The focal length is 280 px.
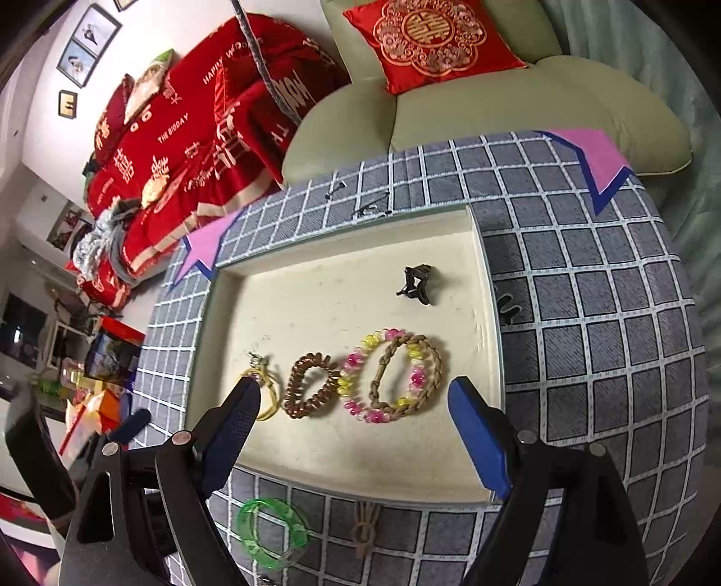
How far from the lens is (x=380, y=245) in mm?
254

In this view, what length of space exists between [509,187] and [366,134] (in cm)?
37.9

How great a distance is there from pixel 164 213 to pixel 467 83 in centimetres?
126.7

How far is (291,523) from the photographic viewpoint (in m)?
0.180

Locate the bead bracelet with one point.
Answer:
(360, 388)

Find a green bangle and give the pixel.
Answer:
(270, 532)

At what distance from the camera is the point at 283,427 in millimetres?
226

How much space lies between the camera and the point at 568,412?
0.138 metres

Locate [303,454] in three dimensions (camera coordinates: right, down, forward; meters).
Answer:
(-0.041, 0.123, 0.208)

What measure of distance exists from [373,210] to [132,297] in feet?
8.725

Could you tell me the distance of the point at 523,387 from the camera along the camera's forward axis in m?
0.160

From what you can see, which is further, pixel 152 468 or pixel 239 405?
pixel 239 405

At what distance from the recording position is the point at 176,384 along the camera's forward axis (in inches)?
12.82

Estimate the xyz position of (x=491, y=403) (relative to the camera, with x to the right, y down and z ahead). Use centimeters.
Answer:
(9.4, 6.5, 16.4)

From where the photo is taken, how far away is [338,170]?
13.44 inches

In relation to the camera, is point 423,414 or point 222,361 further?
point 222,361

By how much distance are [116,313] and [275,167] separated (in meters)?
2.615

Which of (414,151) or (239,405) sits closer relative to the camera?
(239,405)

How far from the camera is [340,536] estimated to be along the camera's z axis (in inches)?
6.57
